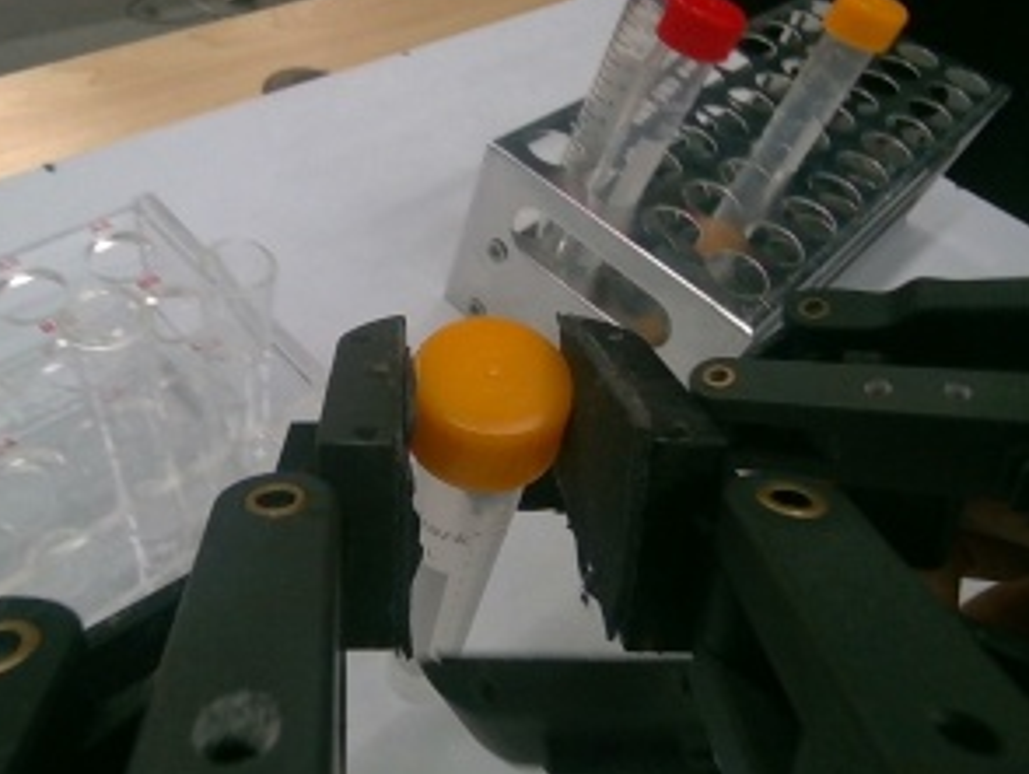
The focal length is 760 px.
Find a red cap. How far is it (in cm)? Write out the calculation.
Position in the image: (701, 26)
Edges: (667, 8), (732, 40)
Size in the image = √((732 - 667)² + (40 - 8)²) = 72 px
Real size ≈ 1.9 cm
Distance = focal length × real size / size in the image = 760 × 1.9 / 72 = 20.1 cm
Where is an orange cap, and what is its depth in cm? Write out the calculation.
Position in the image: (866, 12)
Edges: (834, 2), (897, 33)
Size in the image = √((897 - 834)² + (33 - 2)²) = 70 px
Real size ≈ 2.1 cm
Distance = focal length × real size / size in the image = 760 × 2.1 / 70 = 22.8 cm
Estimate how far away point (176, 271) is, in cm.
19.2
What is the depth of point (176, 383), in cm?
17.4
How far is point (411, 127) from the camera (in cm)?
37.3
